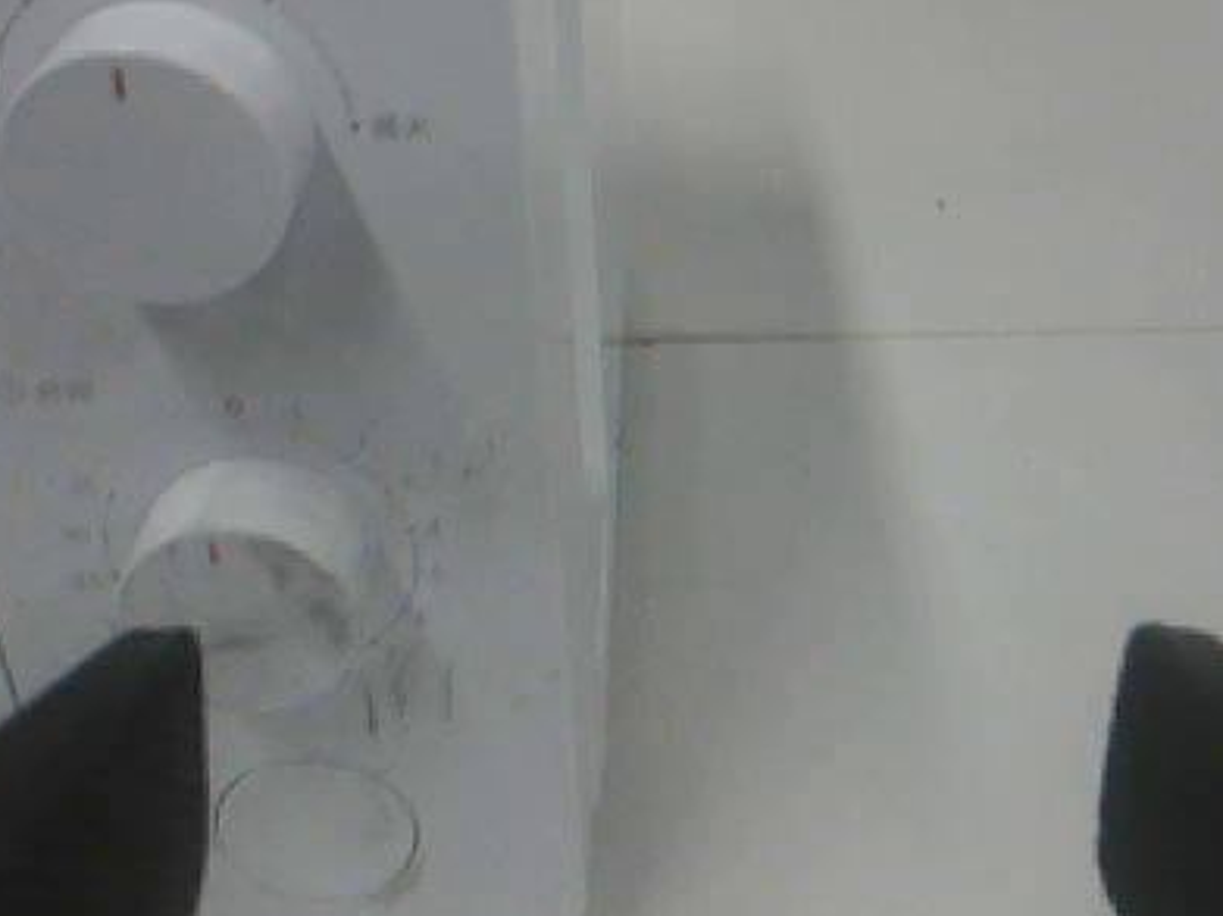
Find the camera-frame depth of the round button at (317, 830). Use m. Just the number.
0.280
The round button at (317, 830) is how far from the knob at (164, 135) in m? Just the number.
0.141
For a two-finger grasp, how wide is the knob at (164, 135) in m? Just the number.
0.036
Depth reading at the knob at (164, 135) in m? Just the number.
0.196
